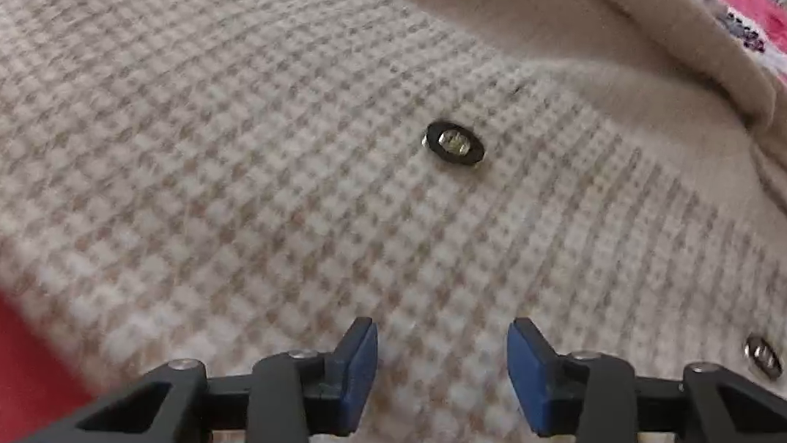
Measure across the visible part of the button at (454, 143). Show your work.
True span ≈ 2.7 cm
Edge pixels: (426, 129), (482, 158)
Span in the image = √((482 - 426)² + (158 - 129)²) = 63 px
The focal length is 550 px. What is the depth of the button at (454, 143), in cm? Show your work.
Depth = focal length × true span / span in the image = 550 × 2.7 / 63 = 23.6 cm
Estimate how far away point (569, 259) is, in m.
0.212
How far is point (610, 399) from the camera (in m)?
0.083
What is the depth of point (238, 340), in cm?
14.5
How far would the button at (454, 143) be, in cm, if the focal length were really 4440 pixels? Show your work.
Depth = focal length × true span / span in the image = 4440 × 2.7 / 63 = 190.3 cm
